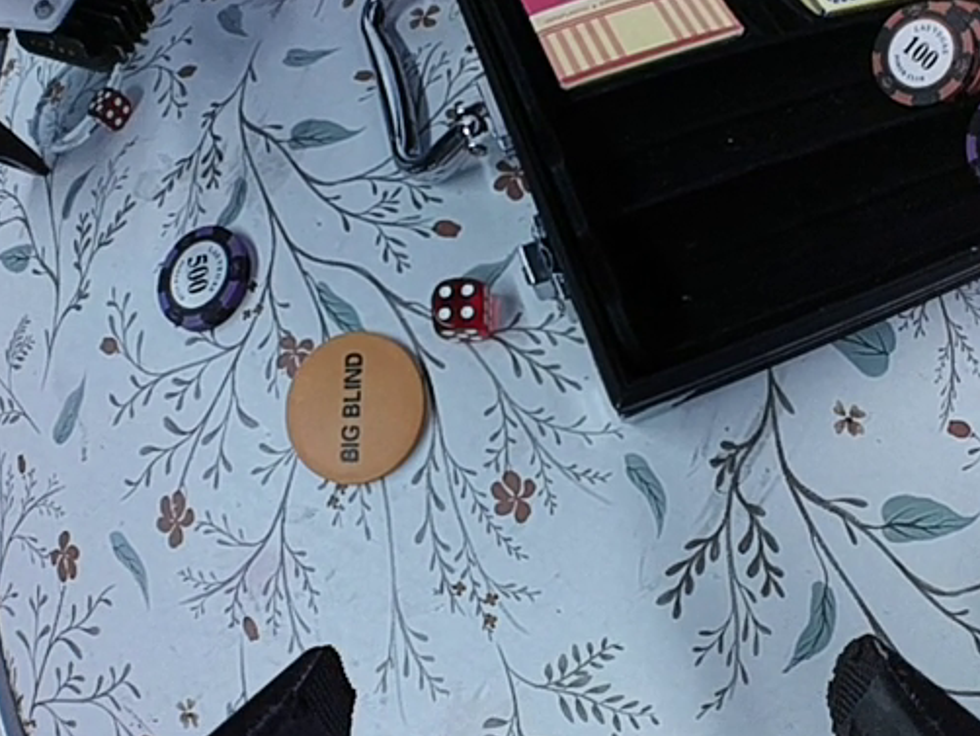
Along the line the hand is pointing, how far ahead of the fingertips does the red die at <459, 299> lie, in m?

Approx. 0.118 metres.

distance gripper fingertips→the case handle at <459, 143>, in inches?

Approx. 6.4 inches.

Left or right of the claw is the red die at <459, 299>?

Left.

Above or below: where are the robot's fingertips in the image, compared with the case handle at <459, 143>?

Below.

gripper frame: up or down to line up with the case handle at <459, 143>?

Up.

